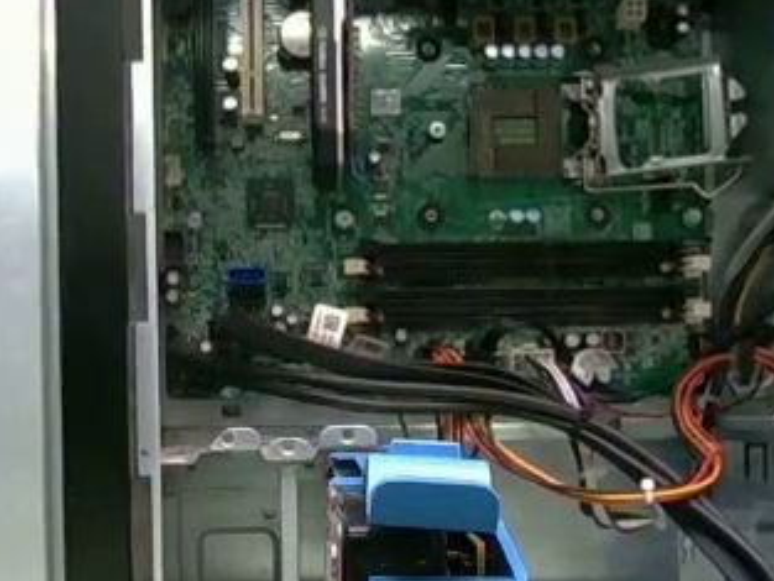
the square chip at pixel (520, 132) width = 0.041 m.
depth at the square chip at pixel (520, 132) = 0.435 m.
